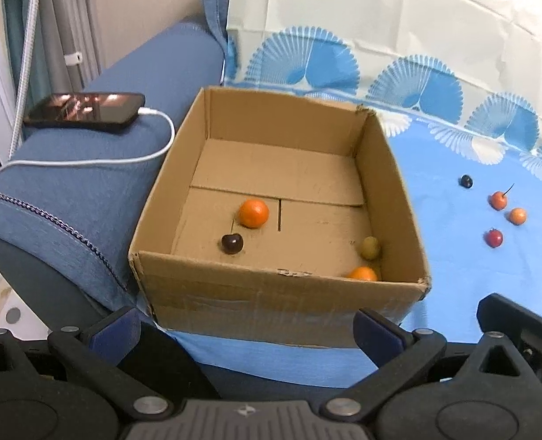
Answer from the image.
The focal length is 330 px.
1. How far away does the surface at x=429, y=153 sit from the point where this was shot?
about 65 cm
2. The surface at x=360, y=5 is how far from the surface at x=239, y=186?
about 52 cm
3. How much farther into the scene does the surface at x=481, y=11 lie than the surface at x=73, y=128?
about 23 cm
4. More than 100 cm between the camera and the surface at x=239, y=186? True or false?
false
